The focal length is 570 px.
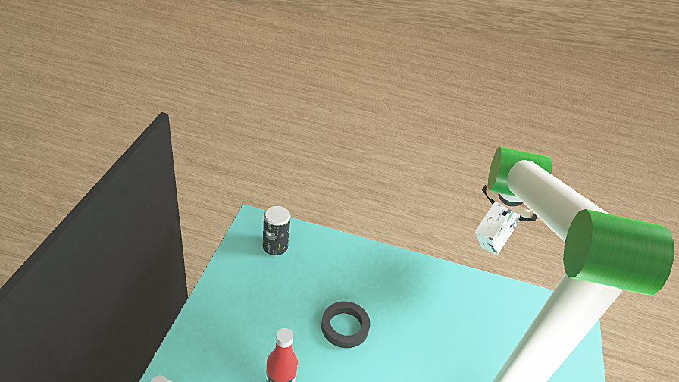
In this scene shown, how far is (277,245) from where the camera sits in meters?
1.428

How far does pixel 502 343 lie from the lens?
134.5 cm

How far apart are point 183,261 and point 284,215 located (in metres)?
0.604

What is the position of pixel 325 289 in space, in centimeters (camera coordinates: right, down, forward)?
(-3.5, 24.2, 140.1)

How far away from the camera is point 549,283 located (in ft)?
8.008

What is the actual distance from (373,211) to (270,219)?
1.295 m

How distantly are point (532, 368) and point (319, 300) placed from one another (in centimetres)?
61.3

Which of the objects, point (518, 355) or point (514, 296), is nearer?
point (518, 355)

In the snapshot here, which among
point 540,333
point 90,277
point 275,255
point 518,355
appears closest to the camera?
point 540,333

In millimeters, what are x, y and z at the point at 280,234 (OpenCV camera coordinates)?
(-147, 108, 1403)

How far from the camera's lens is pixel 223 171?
8.921 feet

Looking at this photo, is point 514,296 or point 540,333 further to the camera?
point 514,296

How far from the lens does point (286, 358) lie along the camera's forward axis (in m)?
1.053

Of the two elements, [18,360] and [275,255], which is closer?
[18,360]

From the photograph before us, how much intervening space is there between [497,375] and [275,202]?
1.750m

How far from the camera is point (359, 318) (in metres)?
1.335

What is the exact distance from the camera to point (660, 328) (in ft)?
7.655

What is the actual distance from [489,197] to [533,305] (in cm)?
38.2

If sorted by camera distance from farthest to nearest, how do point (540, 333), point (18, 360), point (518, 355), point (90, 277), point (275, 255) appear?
point (275, 255), point (90, 277), point (18, 360), point (518, 355), point (540, 333)

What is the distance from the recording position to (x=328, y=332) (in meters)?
1.284

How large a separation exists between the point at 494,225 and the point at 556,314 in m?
0.493

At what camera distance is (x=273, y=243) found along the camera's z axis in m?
1.423

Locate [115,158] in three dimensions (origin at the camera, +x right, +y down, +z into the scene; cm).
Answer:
(-106.5, -15.3, 269.6)
